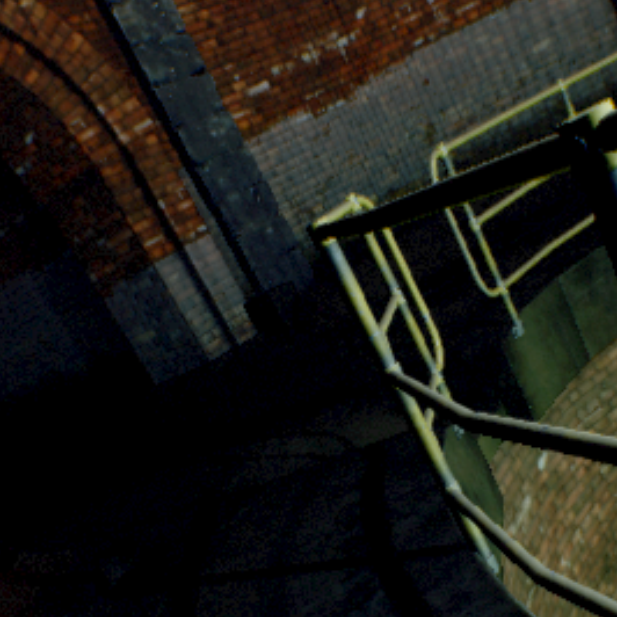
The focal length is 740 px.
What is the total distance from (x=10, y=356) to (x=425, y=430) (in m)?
8.74

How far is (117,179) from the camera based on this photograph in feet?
24.6

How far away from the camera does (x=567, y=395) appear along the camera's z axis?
587 centimetres

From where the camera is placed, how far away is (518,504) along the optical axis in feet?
16.7

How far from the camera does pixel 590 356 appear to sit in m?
5.59

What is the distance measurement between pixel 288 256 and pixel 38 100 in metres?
2.68

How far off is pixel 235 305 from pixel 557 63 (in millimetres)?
5023

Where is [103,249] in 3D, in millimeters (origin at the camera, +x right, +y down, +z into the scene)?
(-1982, -500, 7736)

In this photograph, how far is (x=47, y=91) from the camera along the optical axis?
7251 millimetres

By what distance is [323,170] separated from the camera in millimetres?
8762

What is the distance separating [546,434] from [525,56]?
890 cm

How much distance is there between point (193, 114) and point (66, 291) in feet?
8.93

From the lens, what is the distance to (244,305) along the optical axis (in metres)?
7.82

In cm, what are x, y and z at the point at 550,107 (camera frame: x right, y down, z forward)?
(302, -238, 946)

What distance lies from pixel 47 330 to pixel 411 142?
4.98 metres

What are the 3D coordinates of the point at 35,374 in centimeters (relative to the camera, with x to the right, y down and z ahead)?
(-349, 95, 997)

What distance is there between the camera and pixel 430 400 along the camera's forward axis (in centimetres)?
191

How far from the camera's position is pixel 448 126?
9.30 m
